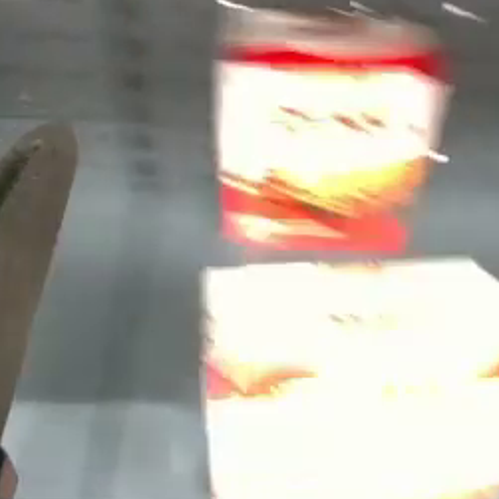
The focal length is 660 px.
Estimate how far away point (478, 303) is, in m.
0.229
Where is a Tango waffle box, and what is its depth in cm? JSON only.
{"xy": [332, 92], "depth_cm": 33.4}
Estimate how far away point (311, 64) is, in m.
0.334
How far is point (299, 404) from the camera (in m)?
0.203
